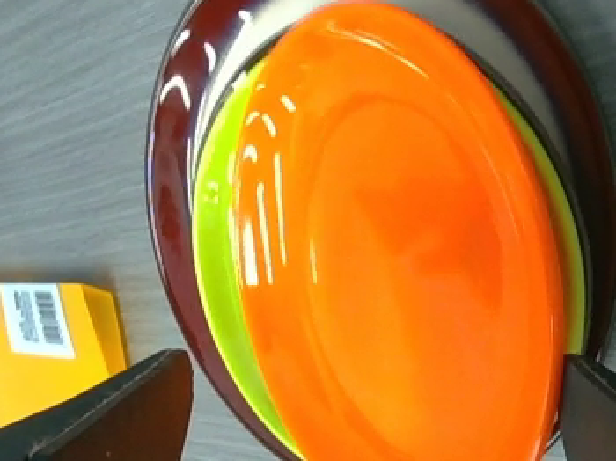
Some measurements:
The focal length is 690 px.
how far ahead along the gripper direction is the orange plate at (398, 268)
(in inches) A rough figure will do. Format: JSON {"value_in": 2}
